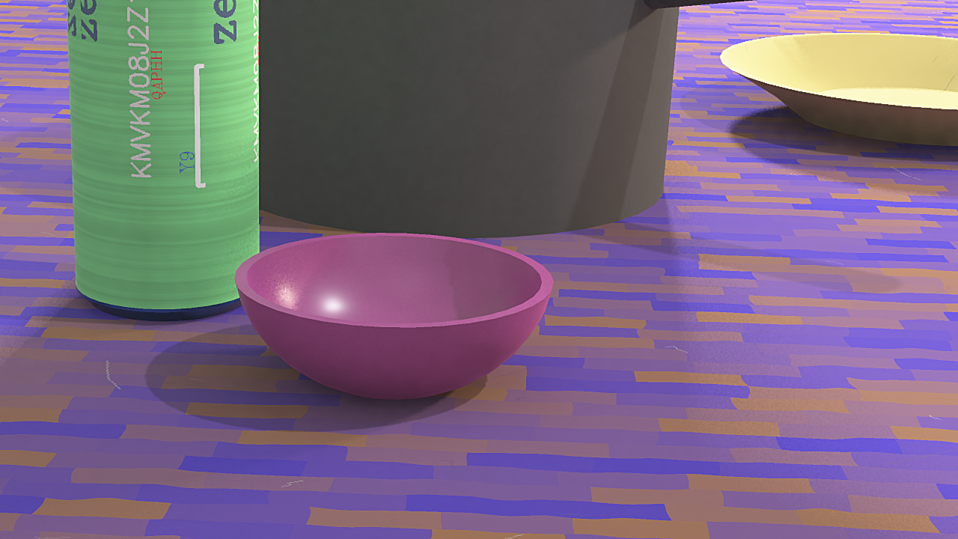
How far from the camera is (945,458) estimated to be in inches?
17.68

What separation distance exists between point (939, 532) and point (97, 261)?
246 mm

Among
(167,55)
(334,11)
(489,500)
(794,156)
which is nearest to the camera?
(489,500)

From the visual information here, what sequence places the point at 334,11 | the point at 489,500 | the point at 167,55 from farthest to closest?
the point at 334,11 → the point at 167,55 → the point at 489,500

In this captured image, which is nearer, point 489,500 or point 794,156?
point 489,500

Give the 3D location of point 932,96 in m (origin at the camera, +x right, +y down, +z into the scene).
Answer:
(0.208, -0.079, 0.856)

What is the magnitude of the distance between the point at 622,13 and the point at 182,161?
0.18m

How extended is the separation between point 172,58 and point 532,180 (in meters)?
0.16

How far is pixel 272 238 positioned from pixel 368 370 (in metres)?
0.17

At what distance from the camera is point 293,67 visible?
61.8cm

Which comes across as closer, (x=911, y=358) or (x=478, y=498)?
(x=478, y=498)

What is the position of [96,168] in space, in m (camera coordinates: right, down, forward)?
(-0.106, -0.028, 0.516)

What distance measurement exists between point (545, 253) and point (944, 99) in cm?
31.7

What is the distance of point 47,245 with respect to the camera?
597mm

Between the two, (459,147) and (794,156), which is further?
(794,156)

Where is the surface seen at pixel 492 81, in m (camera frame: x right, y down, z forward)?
(0.004, -0.061, 0.605)

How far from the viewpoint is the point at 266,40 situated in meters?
0.62

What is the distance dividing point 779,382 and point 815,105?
0.992ft

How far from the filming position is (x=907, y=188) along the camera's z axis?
70.5 cm

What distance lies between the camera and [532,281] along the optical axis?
495 mm

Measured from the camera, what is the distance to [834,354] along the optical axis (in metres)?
0.52

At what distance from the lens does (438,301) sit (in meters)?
0.52

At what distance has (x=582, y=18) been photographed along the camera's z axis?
610 millimetres
